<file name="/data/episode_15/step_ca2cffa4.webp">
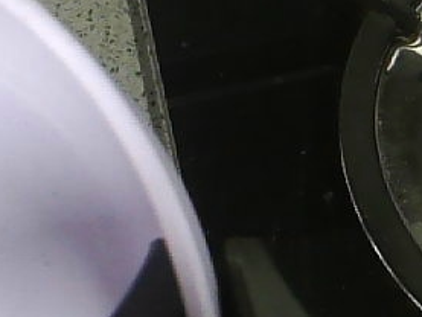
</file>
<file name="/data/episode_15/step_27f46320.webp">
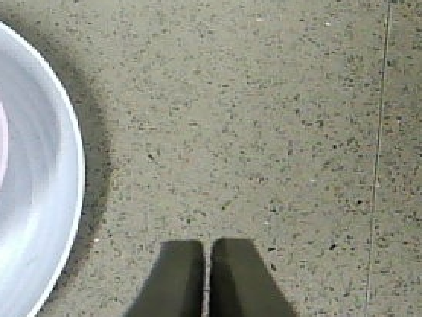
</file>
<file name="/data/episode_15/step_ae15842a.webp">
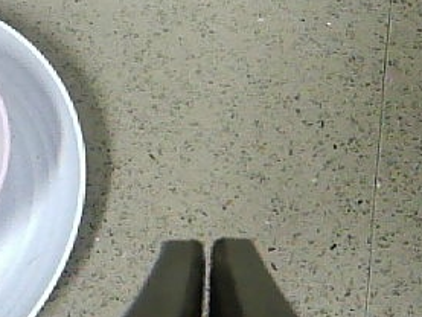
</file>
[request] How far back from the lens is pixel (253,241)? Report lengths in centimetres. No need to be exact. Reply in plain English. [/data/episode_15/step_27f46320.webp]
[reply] Along the camera's viewing axis, pixel (253,241) is 39 centimeters out.
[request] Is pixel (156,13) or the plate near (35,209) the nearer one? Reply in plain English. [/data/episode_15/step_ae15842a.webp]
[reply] Of pixel (156,13) and the plate near (35,209), the shallower in depth is the plate near (35,209).
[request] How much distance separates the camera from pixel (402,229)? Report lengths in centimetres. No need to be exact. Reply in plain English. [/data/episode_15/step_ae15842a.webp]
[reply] Along the camera's viewing axis, pixel (402,229) is 40 centimeters out.
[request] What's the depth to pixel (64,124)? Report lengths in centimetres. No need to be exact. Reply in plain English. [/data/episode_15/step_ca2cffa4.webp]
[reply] The z-distance from the camera to pixel (64,124) is 14 centimeters.
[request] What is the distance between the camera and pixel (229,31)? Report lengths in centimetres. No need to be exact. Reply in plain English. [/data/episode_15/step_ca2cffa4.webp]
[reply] In camera coordinates, pixel (229,31) has a depth of 30 centimeters.
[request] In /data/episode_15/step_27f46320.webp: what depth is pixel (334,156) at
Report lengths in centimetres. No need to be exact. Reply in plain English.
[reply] Pixel (334,156) sits 41 centimeters from the camera.
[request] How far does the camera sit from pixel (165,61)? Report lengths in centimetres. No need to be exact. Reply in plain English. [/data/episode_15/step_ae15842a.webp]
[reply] Relative to the camera, pixel (165,61) sits at a depth of 43 centimeters.
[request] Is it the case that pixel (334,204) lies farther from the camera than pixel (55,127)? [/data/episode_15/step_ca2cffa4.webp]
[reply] Yep.
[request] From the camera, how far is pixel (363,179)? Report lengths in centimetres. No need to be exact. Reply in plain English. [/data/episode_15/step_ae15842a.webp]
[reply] From where the picture was taken, pixel (363,179) is about 41 centimeters away.
